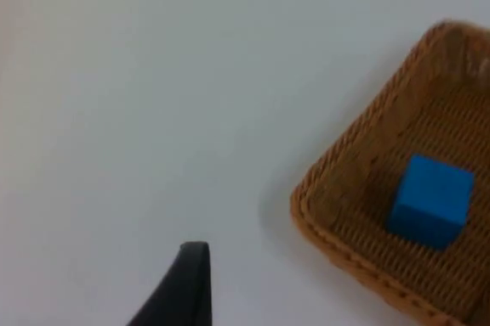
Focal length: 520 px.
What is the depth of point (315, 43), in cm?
59.4
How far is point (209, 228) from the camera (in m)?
0.465
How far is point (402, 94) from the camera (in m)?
0.489
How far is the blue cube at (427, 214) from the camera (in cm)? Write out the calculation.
Actual size ≈ 7.3 cm
Edge pixels: (417, 244), (446, 163)
Size in pixels = √((446 − 417)² + (244 − 163)²) = 86 px
Distance = focal length × actual size / size in pixels = 520 × 7.3 / 86 = 44.1 cm
